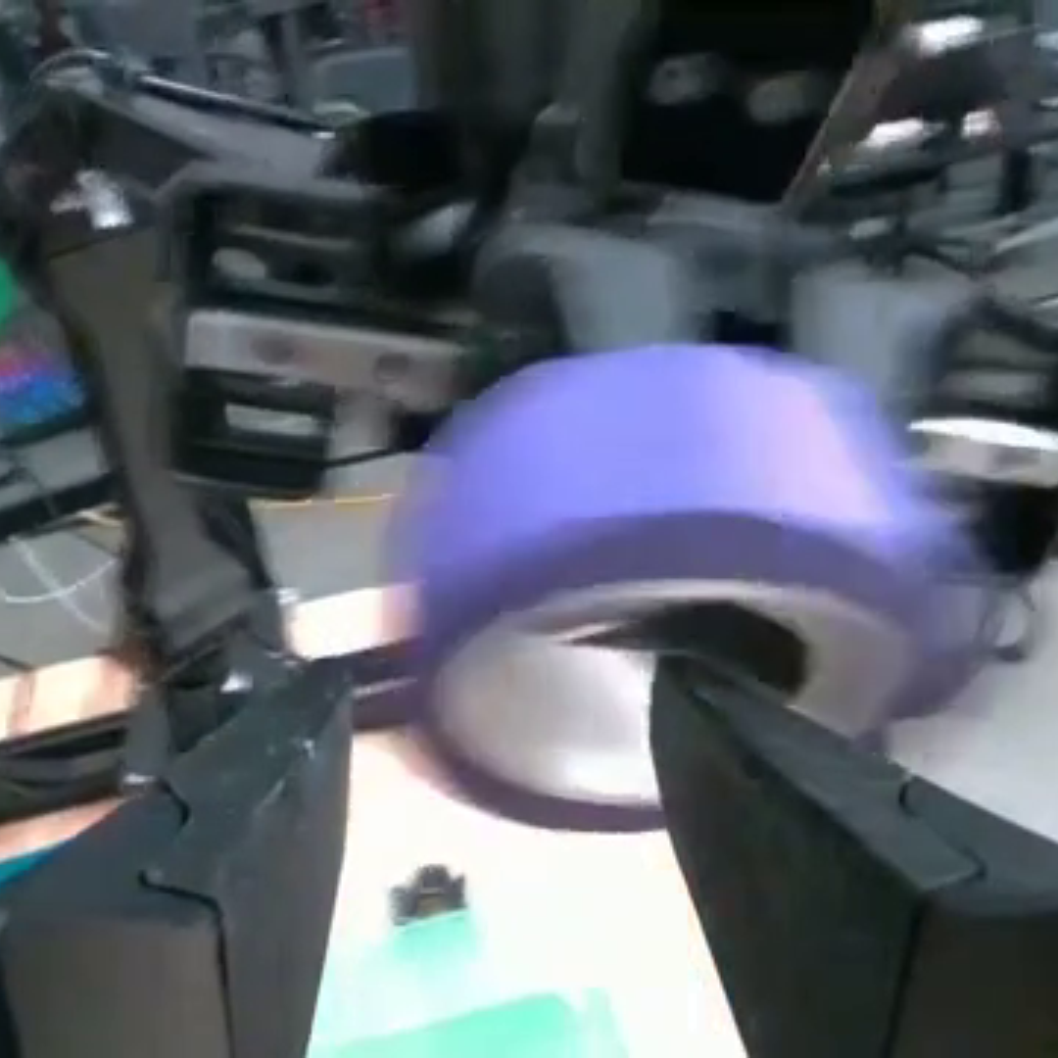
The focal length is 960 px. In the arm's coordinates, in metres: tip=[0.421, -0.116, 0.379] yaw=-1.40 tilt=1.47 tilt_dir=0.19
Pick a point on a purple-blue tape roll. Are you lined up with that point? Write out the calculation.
Purple-blue tape roll: pixel (671, 474)
Going straight down, the gripper lands at: (514, 692)
Offset right in the picture ≈ 0.017 m
Offset up in the picture ≈ -0.007 m, after correcting for the viewing angle (in raw pixels, the point is above the landing spot)
Picture right, in the arm's axes = (cos(yaw), sin(yaw)) = (cos(-1.40), sin(-1.40)) = (0.170, -0.985)
Picture up, in the arm's axes = (-sin(yaw), cos(yaw)) = (0.985, 0.170)
Move = offset right · picture right + offset up · picture up = 0.017 · (0.170, -0.985) + (-0.007) · (0.985, 0.170) = (-0.004, -0.018) m
New position = tip + move = (0.421, -0.116) + (-0.004, -0.018) = (0.417, -0.134) m
Distance to move = √((-0.004)² + (-0.018)²) = 0.018 m
Lined up (within 0.02 m)? 0.018 < 0.02, so yes
